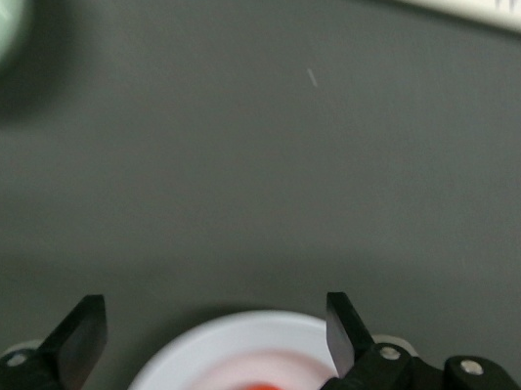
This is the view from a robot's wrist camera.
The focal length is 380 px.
**how far is the plate at (219, 367) away from the gripper tips
I need it in cm. Roughly is fine.**
16 centimetres

